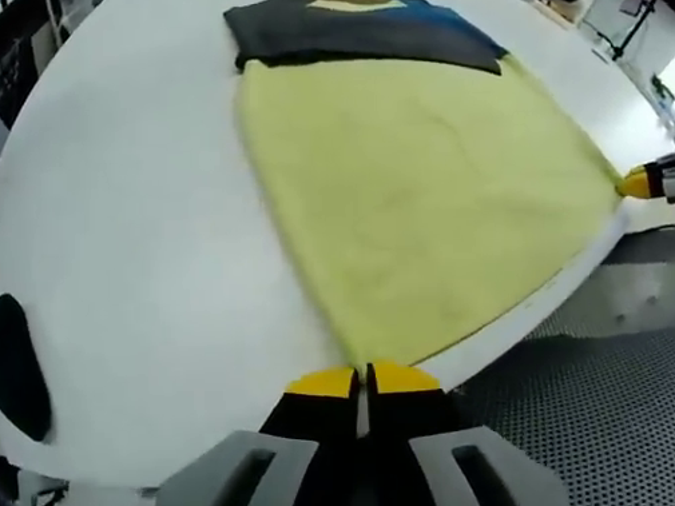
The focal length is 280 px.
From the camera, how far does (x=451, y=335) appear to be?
0.445 feet

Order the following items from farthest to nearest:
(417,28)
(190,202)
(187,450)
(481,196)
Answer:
(417,28), (481,196), (190,202), (187,450)

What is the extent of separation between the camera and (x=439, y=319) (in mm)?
136

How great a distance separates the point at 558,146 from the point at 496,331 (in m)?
0.216

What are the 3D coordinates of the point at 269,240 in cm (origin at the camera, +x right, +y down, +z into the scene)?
(-3.5, -0.6, 14.5)

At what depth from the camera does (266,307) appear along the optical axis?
13.3 centimetres

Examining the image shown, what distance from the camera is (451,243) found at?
0.154 m

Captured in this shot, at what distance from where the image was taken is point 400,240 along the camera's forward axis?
0.150m

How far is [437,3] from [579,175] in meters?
0.378

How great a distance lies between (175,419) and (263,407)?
4.9 centimetres

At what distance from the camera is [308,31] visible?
211 mm

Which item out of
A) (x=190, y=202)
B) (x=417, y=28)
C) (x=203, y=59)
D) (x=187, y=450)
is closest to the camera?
(x=187, y=450)

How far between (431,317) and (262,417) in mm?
97

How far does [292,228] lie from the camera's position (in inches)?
5.84

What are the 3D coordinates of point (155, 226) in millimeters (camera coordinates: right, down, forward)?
(-106, -14, 139)

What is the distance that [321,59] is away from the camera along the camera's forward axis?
0.202 m

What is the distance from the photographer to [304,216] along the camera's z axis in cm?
15.1

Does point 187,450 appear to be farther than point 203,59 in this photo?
No

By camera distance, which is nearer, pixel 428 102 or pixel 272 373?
pixel 272 373

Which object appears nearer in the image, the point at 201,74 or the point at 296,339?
the point at 296,339

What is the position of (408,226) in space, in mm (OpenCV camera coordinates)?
(39, -15, 154)

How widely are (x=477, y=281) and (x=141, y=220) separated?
20.1 centimetres
